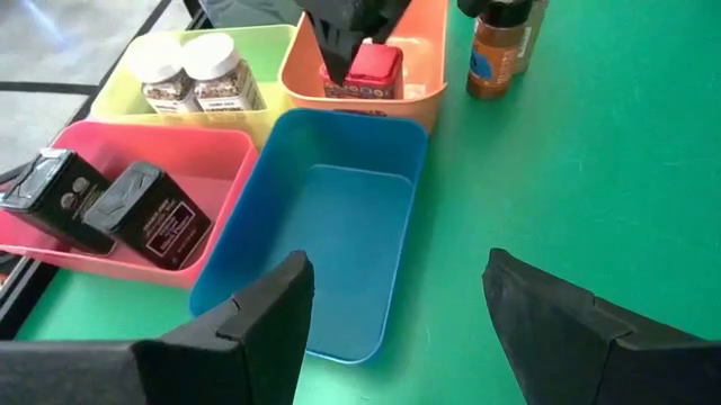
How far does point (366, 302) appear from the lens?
293mm

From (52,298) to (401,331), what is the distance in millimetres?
308

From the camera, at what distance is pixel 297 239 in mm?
328

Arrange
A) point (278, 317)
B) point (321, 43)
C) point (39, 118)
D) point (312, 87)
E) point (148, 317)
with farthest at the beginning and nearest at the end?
point (39, 118) > point (312, 87) > point (148, 317) > point (321, 43) > point (278, 317)

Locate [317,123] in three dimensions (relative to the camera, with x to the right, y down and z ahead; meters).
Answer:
(-0.041, -0.074, 0.325)

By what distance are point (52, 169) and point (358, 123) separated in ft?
0.801

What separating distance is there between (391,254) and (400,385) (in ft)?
0.330

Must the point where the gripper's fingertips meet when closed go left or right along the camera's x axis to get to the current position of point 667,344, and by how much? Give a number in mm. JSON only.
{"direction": "right", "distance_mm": 35}

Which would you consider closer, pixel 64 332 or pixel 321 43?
pixel 321 43

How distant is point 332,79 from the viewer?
0.962 ft

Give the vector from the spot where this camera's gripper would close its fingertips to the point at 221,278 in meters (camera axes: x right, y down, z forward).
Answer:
(-0.109, 0.031, 0.143)

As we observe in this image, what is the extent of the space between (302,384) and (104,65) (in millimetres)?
2660

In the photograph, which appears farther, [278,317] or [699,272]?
[699,272]

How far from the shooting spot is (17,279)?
0.304 metres

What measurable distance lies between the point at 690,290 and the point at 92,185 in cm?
47.7

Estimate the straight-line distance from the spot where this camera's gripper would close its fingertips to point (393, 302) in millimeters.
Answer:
190

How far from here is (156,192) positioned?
27.4cm

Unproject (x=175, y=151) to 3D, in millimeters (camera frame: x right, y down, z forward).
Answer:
(-181, -53, 348)

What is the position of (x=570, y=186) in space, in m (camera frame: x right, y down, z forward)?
(0.183, -0.018, 0.321)

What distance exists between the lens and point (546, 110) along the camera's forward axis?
0.369 m

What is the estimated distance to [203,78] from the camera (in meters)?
0.305

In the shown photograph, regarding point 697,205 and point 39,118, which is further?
point 39,118

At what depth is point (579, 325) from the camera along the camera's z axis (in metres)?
0.064

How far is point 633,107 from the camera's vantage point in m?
0.357

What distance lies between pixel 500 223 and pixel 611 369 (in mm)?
266

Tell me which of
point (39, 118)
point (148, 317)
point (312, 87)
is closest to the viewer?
point (148, 317)

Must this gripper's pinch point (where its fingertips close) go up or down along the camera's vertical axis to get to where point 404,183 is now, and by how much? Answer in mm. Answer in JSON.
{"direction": "up", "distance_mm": 40}
